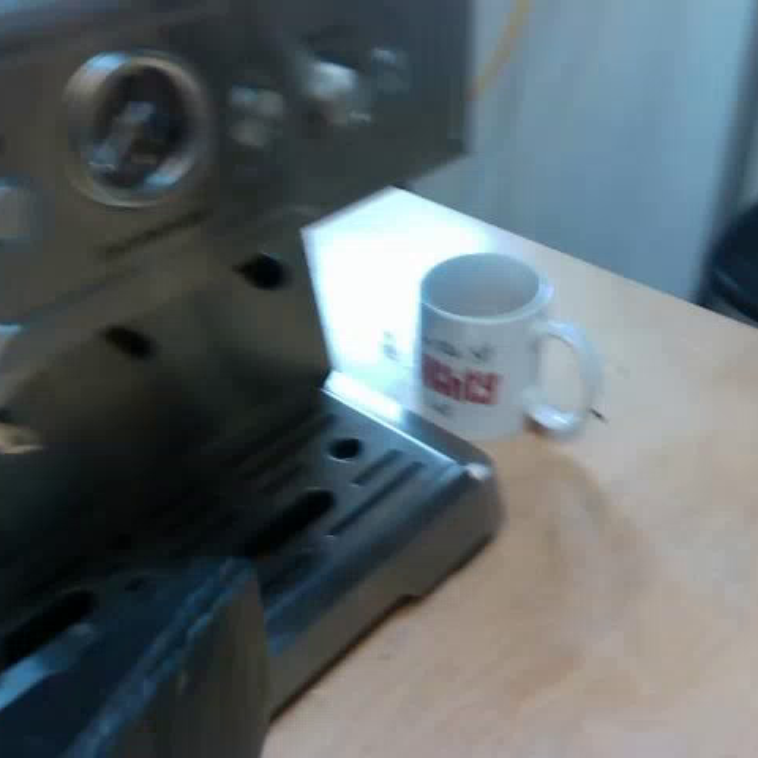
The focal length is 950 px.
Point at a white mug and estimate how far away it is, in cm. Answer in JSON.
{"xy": [482, 327], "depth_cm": 54.0}
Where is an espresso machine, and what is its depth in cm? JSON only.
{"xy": [202, 521], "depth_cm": 45.9}
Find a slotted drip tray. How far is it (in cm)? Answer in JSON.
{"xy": [352, 514], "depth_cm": 46.6}
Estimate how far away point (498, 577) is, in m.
0.512
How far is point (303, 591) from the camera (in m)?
0.428
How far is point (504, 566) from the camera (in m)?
0.518
